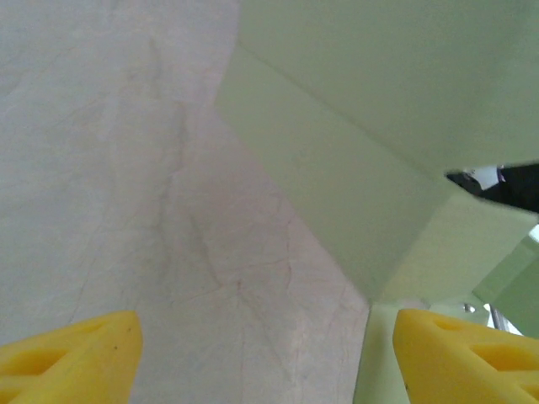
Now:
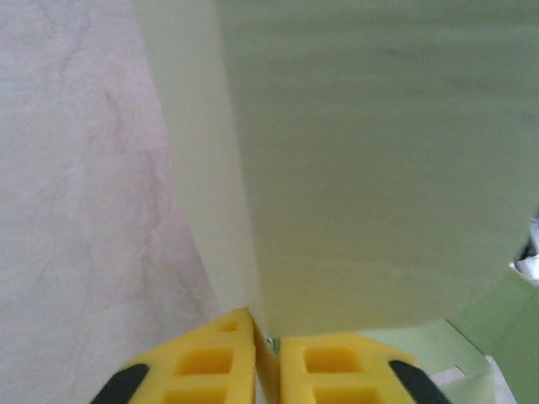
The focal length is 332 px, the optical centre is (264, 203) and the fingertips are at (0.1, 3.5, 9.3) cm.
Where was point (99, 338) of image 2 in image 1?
[111, 255]
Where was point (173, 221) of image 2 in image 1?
[194, 170]
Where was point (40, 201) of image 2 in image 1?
[75, 119]
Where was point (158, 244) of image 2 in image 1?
[178, 187]
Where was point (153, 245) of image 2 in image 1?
[173, 186]
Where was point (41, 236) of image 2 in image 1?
[71, 151]
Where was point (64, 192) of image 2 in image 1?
[99, 116]
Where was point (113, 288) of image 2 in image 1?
[130, 214]
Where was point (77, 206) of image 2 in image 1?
[108, 132]
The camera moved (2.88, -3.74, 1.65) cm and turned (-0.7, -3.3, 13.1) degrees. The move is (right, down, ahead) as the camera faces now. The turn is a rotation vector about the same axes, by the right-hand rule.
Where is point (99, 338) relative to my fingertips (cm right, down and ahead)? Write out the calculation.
Same point in image 1: (111, 255)
Lens distortion: small
With the camera's turn undone = (111, 255) rotated by (0.7, 3.3, -13.1) degrees = (149, 280)
Shift in y = 280 - 338 = -58 px
Pixels from centre = 280 - 203 = 77 px
Depth = (focal length × move down - pixels from centre × move ahead) / shift = (332 × (-3.74) - 77 × 1.65) / (-58) = (-1241.68 - 127.05) / (-58) = -1368.73 / (-58) = 23.6 cm
Right of the camera ≈ -11.9 cm
Down from the camera ≈ 9.8 cm
Offset = (right, down, depth) - fingertips = (-11.9, 9.8, 23.6) - (0.1, 3.5, 9.3) = (-12.0, 6.3, 14.3) cm
Between the fingers? no
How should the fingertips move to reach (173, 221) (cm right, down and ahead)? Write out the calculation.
Same point in image 1: (194, 170)
Lens distortion: small
With the camera's turn undone = (194, 170) rotated by (0.7, 3.3, -13.1) degrees = (208, 181)
Shift in y = 181 - 221 = -40 px
Pixels from centre = 181 - 203 = -22 px
Depth = (focal length × move down - pixels from centre × move ahead) / shift = (332 × (-3.74) - (-22) × 1.65) / (-40) = (-1241.68 - (-36.3)) / (-40) = -1205.38 / (-40) = 30.1 cm
Right of the camera = (x - centre x) × depth / focal length = (173 - 264) × 30.1 / 332 = -8.3 cm
Down from the camera = (y - centre y) × depth / focal length = (221 - 203) × 30.1 / 332 = 1.6 cm
Offset = (right, down, depth) - fingertips = (-8.3, 1.6, 30.1) - (0.1, 3.5, 9.3) = (-8.4, -1.9, 20.8) cm
Between the fingers? no
